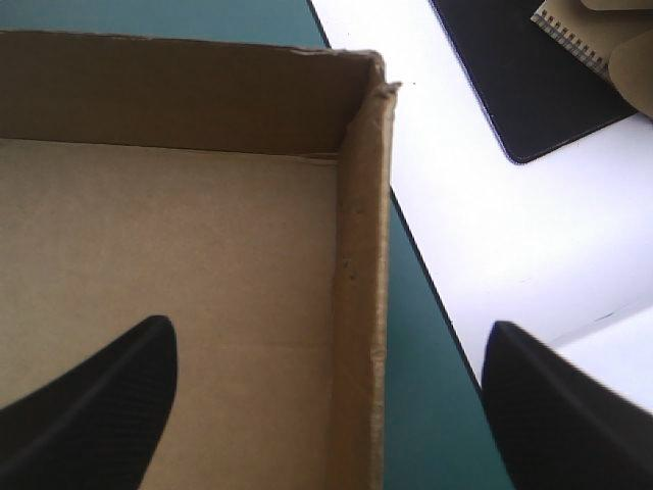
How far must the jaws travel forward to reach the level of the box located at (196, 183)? About 0.146 m along the axis.
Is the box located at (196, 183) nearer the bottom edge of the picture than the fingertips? No.
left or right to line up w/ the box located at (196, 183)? Left, I think.
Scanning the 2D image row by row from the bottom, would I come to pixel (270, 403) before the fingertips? Yes.
